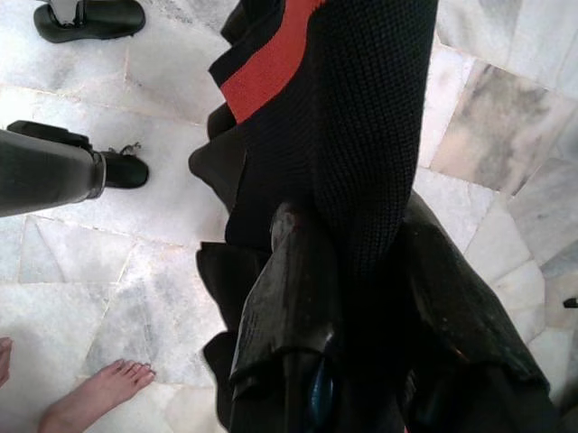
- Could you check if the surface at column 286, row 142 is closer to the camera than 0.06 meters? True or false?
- false
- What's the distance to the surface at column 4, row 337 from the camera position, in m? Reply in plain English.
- The depth is 0.663 meters.
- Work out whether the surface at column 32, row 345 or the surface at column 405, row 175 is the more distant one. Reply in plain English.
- The surface at column 32, row 345 is further away.
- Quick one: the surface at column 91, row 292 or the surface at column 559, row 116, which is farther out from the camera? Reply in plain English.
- That's the surface at column 559, row 116.
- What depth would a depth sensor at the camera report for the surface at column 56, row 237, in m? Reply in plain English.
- Roughly 0.714 meters.
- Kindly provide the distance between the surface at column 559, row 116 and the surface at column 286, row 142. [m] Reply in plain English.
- ~1.196 meters
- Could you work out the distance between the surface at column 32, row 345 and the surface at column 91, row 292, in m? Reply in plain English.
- Around 0.155 meters.
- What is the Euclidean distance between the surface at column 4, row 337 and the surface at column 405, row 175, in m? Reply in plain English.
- Close to 0.841 meters.
